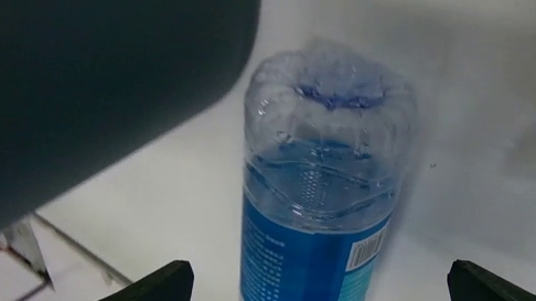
(1) How much further along its pointing direction must the tool tip go to reach the level of the blue label (centimetres)?
Solution: 1.0 cm more.
(2) how far ahead of the gripper tips is the bottle along its axis
[centimetres]
Solution: 4.4 cm from the fingertips.
(3) Sideways distance, fingertips to the bottle (centimetres)?
Solution: Around 0.5 cm right.
(4) How far sideways must you move the gripper to be aligned with the blue label (centimetres)?
Solution: Around 0.7 cm left.
